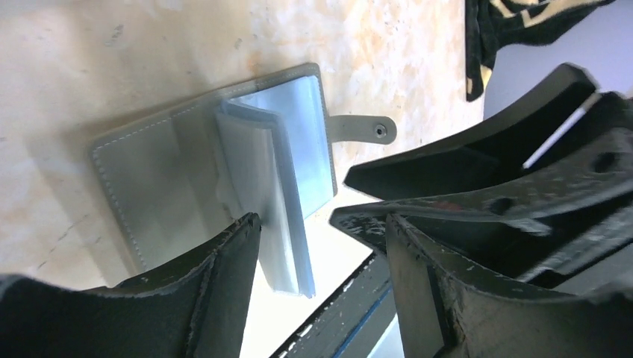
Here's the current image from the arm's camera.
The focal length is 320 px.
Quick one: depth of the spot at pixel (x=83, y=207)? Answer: 13 centimeters
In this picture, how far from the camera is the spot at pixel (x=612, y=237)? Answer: 11 centimeters
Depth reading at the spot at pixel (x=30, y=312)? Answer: 4 centimeters
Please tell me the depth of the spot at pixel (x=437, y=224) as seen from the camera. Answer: 14 centimeters
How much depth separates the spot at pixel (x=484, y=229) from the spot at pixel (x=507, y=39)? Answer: 38 centimeters
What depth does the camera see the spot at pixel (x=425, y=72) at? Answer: 37 centimeters
